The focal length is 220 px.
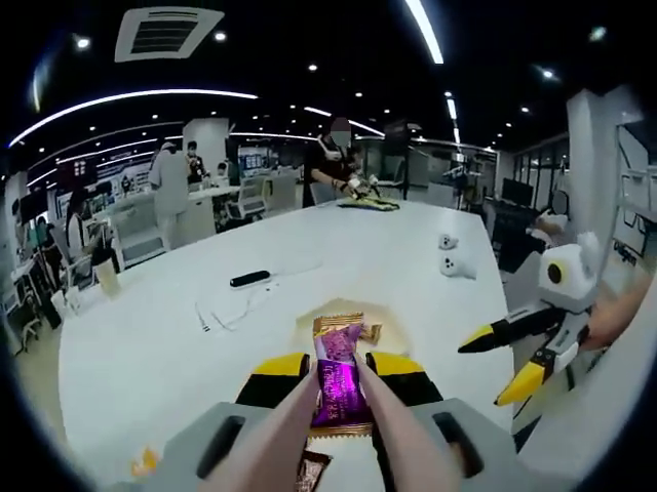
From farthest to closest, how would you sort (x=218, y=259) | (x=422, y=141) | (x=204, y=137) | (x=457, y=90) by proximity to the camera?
(x=422, y=141) > (x=204, y=137) > (x=457, y=90) > (x=218, y=259)

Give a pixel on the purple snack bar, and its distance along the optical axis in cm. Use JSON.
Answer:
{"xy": [336, 381], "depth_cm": 8.9}

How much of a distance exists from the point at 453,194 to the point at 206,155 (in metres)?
5.967

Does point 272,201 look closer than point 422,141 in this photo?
Yes

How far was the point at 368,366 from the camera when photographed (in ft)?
0.297

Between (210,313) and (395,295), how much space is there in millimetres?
452

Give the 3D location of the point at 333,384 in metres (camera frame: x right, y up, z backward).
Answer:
(0.000, -0.062, -0.088)

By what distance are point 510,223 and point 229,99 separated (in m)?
5.960

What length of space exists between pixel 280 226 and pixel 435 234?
772 mm

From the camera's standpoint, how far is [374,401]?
0.213 ft

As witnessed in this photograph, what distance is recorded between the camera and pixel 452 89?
278.4cm

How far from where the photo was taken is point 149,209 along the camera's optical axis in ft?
3.797

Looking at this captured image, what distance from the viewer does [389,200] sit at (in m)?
1.808

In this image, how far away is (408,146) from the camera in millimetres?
1793

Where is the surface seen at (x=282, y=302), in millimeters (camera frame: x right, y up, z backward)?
(-120, -120, -492)

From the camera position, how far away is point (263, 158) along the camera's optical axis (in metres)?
4.815

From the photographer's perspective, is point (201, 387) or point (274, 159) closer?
point (201, 387)

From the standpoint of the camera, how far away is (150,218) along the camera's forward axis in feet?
3.880
